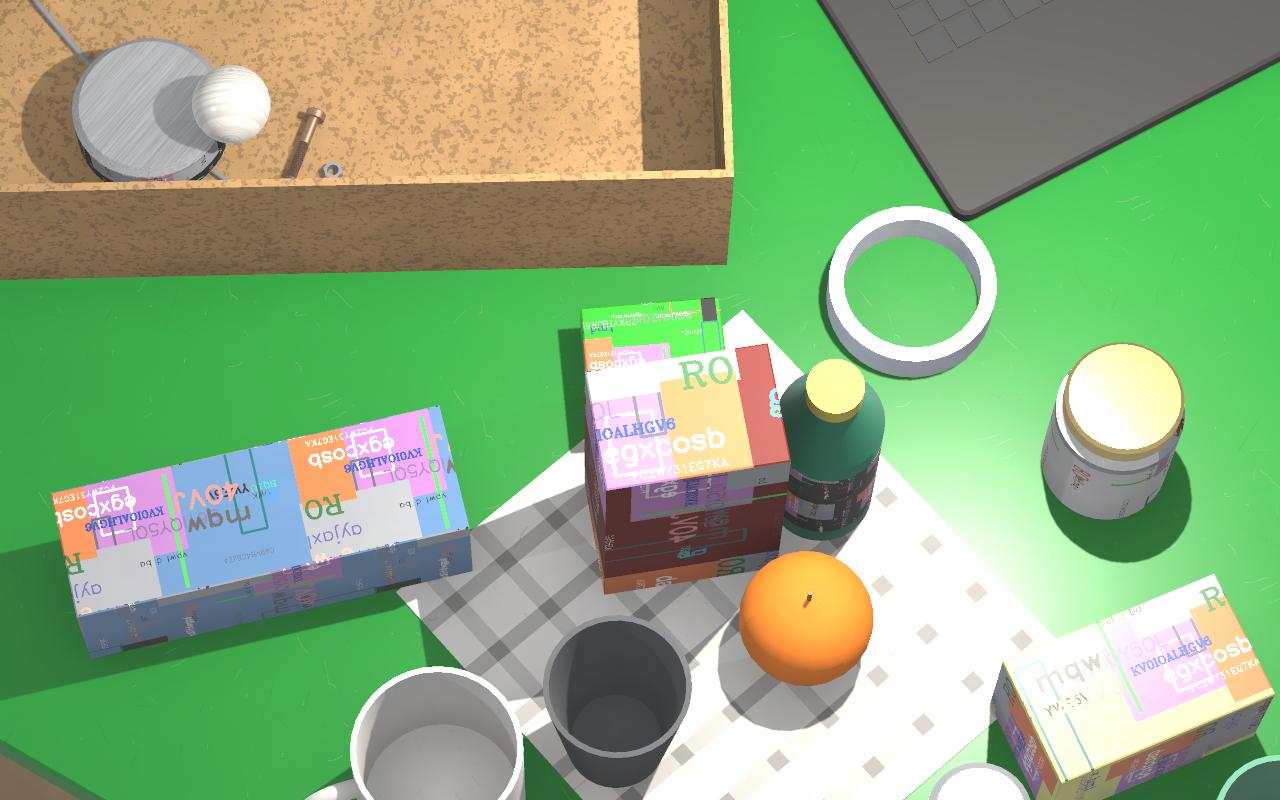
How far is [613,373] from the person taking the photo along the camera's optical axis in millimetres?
2186

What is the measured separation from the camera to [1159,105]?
2.416m

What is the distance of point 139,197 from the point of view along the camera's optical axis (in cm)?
228.2

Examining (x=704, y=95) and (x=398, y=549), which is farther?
(x=704, y=95)

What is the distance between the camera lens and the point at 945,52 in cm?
242.5

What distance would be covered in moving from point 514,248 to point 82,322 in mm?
243

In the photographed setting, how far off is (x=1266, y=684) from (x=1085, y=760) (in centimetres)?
10.4

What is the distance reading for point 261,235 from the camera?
2.334 meters

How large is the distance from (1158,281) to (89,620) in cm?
62.1

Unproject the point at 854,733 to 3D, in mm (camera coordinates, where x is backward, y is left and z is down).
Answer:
(-2294, -114, 178)

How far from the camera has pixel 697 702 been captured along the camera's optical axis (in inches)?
90.51

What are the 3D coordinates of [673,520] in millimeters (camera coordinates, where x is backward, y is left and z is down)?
(-2224, -17, 62)

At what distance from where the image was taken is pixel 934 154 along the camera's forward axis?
2.403 meters

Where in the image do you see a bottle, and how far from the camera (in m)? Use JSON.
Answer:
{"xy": [831, 449], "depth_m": 2.219}

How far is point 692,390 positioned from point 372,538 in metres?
0.197

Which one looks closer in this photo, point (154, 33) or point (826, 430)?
point (826, 430)

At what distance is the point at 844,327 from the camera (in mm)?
2353
